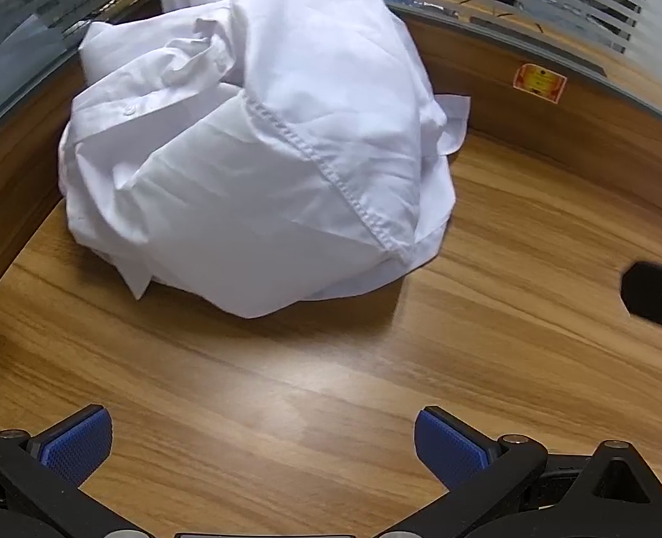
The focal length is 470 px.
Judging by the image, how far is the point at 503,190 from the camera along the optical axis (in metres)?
0.506

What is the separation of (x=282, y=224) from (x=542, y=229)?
31.9 cm

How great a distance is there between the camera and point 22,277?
363 millimetres

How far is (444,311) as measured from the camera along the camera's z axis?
40.0 centimetres

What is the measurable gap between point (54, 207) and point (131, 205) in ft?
0.587

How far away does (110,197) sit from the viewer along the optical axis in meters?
0.318

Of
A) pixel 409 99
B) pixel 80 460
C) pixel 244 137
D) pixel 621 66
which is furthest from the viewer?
pixel 621 66

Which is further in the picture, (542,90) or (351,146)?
(542,90)

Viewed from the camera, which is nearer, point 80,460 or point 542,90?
point 80,460

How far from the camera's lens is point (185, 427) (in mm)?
312

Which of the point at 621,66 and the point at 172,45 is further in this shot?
the point at 621,66

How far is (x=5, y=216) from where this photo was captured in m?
0.341

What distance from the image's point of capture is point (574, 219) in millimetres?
497

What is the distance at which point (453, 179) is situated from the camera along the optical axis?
1.652 ft

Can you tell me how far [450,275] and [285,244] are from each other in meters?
0.180

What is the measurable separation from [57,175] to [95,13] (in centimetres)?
18.0

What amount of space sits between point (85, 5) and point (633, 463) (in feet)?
1.729

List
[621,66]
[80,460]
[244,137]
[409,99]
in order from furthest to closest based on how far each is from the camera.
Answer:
[621,66] → [409,99] → [244,137] → [80,460]

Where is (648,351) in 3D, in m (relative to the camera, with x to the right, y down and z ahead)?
(0.340, 0.080, 0.405)

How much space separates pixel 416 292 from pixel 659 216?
1.389ft

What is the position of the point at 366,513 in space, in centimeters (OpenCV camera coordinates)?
(2.9, 16.9, 29.3)

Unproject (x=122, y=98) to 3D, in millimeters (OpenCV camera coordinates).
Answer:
(-153, -131, 310)

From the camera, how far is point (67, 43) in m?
0.368
